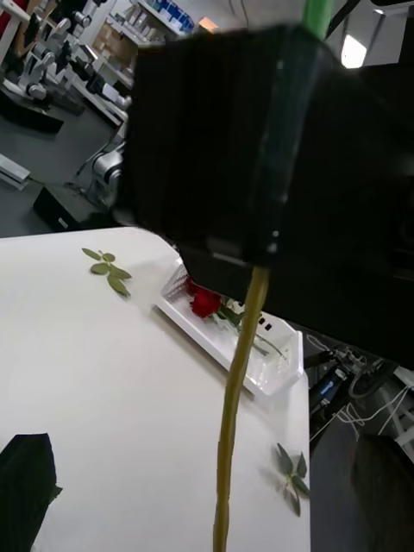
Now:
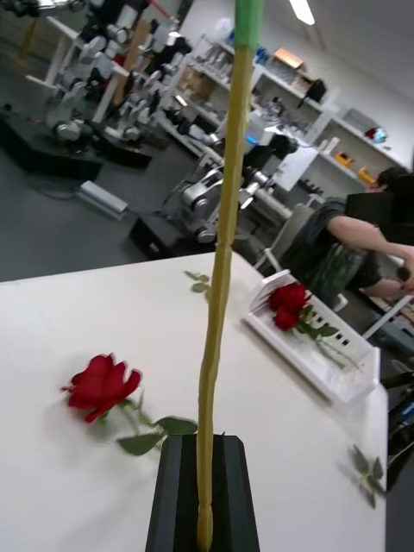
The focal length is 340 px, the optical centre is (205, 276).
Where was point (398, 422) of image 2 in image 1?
[316, 402]
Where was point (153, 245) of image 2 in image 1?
[61, 220]
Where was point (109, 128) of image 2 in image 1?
[7, 81]
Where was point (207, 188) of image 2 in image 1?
[122, 158]
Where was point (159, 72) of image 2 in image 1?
[68, 21]
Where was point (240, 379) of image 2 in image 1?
[147, 383]
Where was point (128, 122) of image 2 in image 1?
[31, 77]
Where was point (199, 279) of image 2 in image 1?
[102, 259]
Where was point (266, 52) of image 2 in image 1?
[190, 20]
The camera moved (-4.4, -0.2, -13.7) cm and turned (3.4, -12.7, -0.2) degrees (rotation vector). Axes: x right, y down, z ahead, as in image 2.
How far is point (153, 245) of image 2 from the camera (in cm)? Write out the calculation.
In image 1: (61, 220)
Lens distortion: small
Corrected for the turn = (61, 220) rotated by (-3.4, 12.7, 0.2) degrees = (144, 243)
Parallax in x = 144 - 153 = -9 px, too small to triangulate
Depth by eye ≈ 243.0 cm
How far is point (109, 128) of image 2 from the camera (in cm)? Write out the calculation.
In image 1: (7, 81)
Lens distortion: small
Corrected for the turn = (7, 81) rotated by (-3.4, 12.7, 0.2) degrees = (102, 123)
Parallax in x = 102 - 109 = -7 px, too small to triangulate
Depth by eye ≈ 384.5 cm
